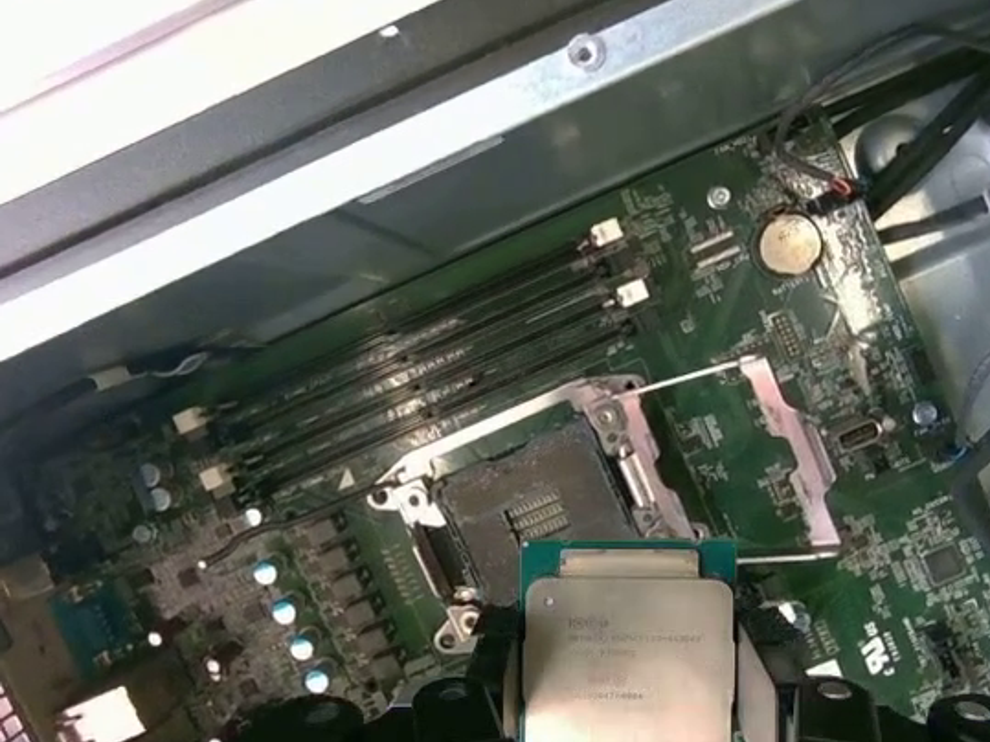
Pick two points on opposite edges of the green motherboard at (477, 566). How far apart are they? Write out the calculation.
Actual span: about 28.0 cm
Edge pixels: (192, 675), (937, 392)
Span in pixels = sqrt((937 - 192)^2 + (675 - 392)^2) = 797 px
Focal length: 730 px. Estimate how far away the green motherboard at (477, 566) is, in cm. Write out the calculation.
Depth = focal length * actual span / span in pixels = 730 * 28.0 / 797 = 25.6 cm
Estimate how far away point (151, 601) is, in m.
0.256
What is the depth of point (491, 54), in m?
0.096
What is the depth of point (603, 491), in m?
0.247
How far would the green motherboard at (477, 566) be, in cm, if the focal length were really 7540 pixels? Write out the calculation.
Depth = focal length * actual span / span in pixels = 7540 * 28.0 / 797 = 264.9 cm
